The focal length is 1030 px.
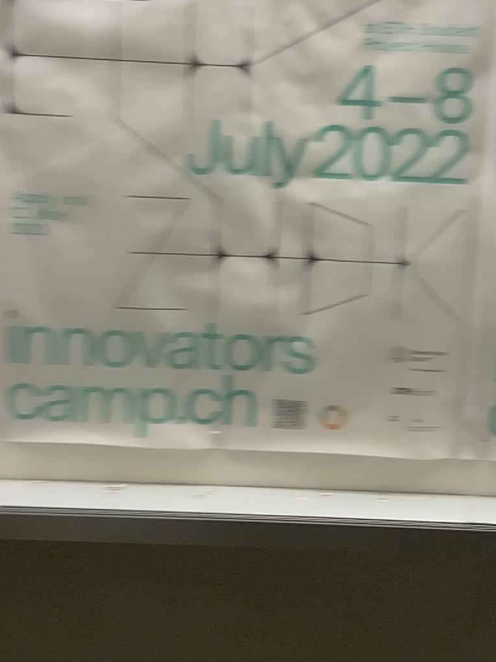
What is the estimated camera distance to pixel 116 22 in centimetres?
175

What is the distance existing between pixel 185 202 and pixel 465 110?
1.70ft

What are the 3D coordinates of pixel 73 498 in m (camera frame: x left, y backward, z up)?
(0.31, -1.91, -0.30)

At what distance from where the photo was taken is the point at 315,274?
1.85 meters

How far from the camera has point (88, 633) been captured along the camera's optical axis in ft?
6.88

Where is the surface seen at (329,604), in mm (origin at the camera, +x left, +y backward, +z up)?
(-160, -2055, -525)

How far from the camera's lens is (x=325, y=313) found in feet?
6.13

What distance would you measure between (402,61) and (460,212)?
0.28 meters

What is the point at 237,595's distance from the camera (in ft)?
6.76

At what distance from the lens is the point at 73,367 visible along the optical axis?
1916 mm

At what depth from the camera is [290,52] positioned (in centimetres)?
175

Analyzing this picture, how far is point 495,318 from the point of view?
1851 mm

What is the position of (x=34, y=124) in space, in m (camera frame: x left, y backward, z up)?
(0.37, -1.80, 0.36)

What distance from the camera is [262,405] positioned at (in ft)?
6.31

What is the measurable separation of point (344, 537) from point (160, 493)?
35cm
